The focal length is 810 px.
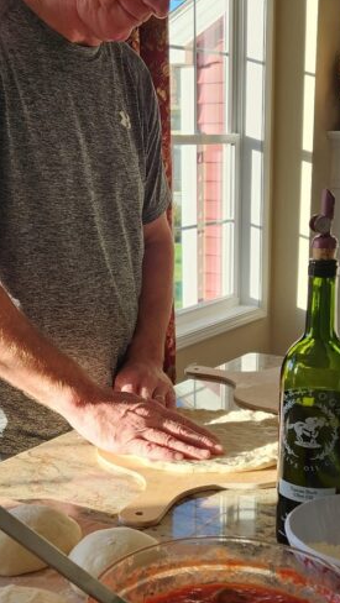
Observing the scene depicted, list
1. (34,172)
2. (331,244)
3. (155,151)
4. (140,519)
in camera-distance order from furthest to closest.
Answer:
1. (155,151)
2. (34,172)
3. (140,519)
4. (331,244)

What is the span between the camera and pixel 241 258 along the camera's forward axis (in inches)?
160

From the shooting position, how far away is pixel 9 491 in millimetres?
1129

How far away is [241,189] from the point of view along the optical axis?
399cm

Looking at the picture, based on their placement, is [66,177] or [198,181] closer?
[66,177]

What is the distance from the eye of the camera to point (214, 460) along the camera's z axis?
1181mm

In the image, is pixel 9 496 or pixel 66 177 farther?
pixel 66 177

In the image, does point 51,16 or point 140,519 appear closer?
point 140,519

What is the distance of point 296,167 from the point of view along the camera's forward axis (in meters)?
3.95

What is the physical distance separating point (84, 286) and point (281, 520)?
0.73 meters

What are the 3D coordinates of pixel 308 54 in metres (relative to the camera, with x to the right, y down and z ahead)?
(0.63, -1.12, 3.84)

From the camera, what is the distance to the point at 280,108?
3949 mm

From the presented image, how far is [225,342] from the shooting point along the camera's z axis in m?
3.82

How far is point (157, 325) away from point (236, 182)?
240cm

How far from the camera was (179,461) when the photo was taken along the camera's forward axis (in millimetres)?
1171

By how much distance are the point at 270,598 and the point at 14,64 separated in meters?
1.03

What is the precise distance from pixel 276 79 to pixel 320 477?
3274mm

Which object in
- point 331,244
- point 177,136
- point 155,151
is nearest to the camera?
point 331,244

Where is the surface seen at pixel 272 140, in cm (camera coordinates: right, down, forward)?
(49, -76, 396)

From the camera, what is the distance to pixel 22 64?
144 centimetres

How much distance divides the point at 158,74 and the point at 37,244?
1.60 metres

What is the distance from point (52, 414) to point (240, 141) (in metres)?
2.69

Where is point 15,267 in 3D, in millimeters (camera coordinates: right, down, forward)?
(-276, -59, 1458)
